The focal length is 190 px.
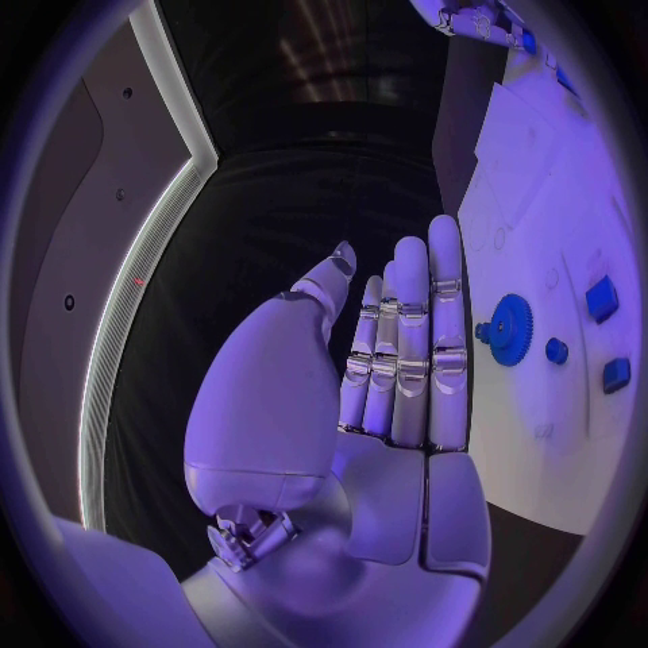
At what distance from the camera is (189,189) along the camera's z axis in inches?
42.29

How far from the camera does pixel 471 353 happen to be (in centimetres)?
22.4

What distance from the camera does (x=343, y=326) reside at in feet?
2.00

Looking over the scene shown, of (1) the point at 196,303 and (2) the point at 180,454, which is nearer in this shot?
(2) the point at 180,454

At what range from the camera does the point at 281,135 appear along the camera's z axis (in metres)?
1.15

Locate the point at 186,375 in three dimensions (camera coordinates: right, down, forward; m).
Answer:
(-0.590, 0.175, 0.630)

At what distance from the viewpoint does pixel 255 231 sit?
82.6cm

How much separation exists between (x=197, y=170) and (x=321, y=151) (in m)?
1.05

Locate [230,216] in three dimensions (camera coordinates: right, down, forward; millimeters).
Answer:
(-563, -507, 916)

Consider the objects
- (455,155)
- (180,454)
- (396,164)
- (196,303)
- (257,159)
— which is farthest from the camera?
(257,159)

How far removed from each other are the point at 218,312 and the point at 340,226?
61.3cm

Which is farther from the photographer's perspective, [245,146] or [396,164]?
[245,146]

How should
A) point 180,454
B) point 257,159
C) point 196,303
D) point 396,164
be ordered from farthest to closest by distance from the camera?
point 257,159 → point 396,164 → point 196,303 → point 180,454

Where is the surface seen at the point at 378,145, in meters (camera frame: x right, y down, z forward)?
(0.365, -1.000, 1.007)

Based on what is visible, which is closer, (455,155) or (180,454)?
(455,155)

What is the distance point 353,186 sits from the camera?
2.801 feet

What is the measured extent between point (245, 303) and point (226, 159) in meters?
1.40

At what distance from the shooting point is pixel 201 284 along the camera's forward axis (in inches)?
30.40

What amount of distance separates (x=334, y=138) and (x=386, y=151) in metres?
0.41

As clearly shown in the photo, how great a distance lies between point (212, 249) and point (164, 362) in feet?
1.75

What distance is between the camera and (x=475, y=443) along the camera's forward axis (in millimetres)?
164

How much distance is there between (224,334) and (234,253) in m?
0.34

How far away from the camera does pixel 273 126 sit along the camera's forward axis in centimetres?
108.9
